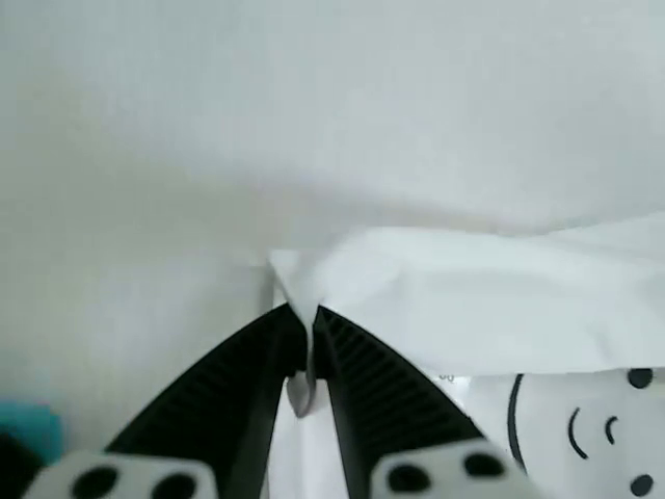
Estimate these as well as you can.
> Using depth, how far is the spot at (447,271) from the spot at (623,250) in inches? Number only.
2.8
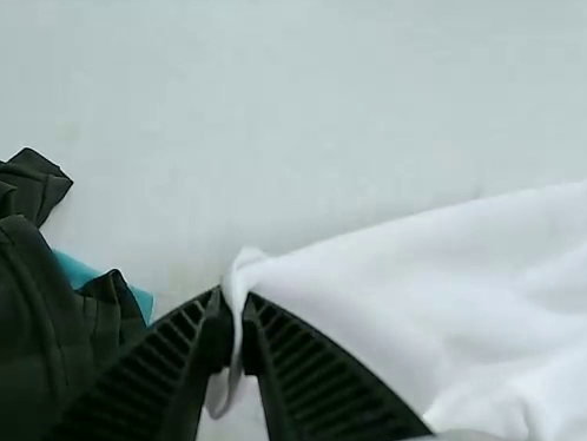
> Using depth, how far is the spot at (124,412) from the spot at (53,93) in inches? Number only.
13.5
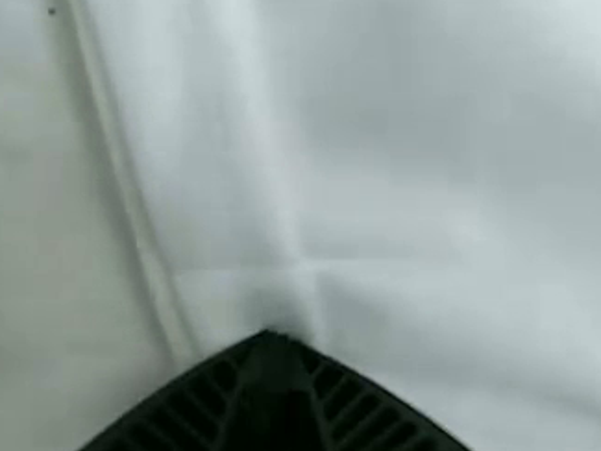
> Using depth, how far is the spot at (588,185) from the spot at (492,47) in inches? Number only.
1.1
